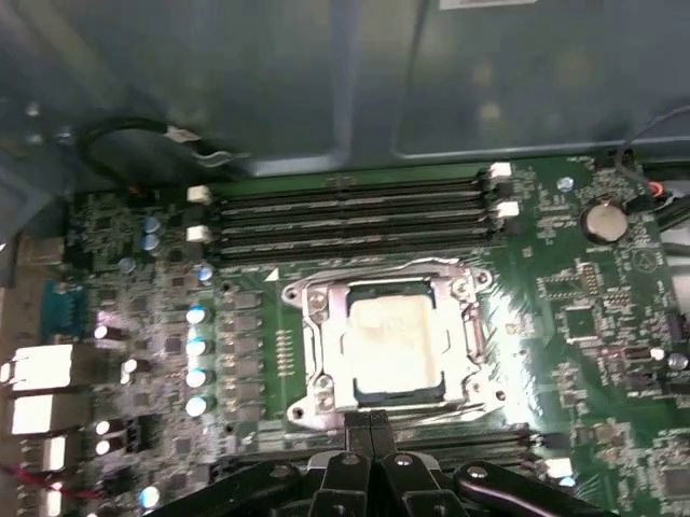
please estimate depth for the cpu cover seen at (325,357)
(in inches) 7.8 in
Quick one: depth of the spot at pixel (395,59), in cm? 14.9 cm
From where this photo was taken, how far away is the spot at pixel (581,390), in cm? 20.0 cm
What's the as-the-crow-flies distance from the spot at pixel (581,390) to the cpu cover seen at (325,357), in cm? 12.2 cm
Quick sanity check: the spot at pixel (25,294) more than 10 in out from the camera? No
